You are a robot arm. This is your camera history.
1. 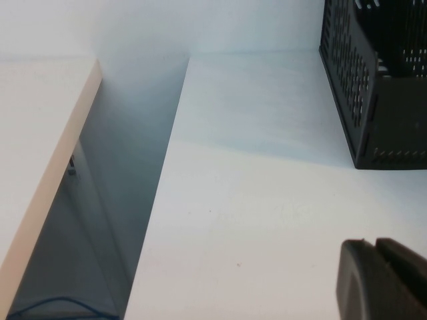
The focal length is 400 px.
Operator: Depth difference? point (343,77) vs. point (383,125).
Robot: 0.090 metres.
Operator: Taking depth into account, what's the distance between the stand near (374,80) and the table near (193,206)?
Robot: 0.191 metres.
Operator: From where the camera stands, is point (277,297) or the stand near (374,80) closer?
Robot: Point (277,297).
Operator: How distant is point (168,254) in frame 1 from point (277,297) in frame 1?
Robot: 0.092 metres.
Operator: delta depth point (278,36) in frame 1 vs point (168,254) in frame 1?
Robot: 0.273 metres.
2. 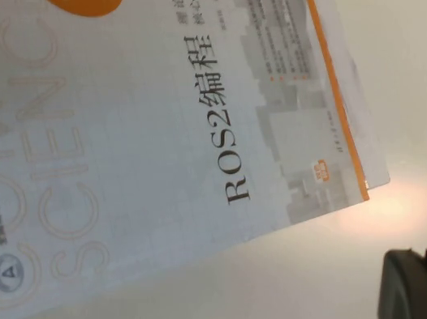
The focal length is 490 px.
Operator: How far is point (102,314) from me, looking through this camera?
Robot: 0.267 metres.
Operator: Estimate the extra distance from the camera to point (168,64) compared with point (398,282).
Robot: 0.177 metres.
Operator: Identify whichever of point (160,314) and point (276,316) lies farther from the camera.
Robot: Point (276,316).
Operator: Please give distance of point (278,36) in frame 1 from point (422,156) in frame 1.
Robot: 0.297 metres.
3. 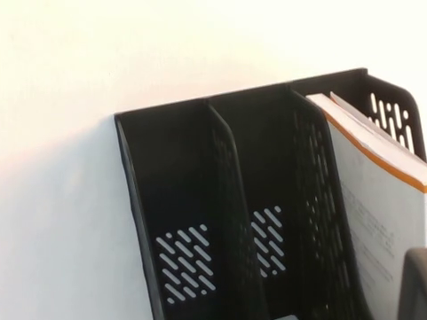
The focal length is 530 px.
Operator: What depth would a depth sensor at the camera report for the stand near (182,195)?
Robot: 0.547 metres.
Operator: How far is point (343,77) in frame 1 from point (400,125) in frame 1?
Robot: 0.113 metres.
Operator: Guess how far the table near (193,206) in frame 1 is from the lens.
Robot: 0.366 metres.
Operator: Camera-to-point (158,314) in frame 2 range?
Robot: 0.285 metres.
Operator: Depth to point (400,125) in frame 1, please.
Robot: 0.369 metres.
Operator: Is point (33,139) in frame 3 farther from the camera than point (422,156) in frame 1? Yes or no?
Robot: Yes.
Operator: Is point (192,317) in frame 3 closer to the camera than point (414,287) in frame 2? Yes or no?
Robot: No.
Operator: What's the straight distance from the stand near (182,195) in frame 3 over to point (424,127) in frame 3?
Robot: 0.286 metres.
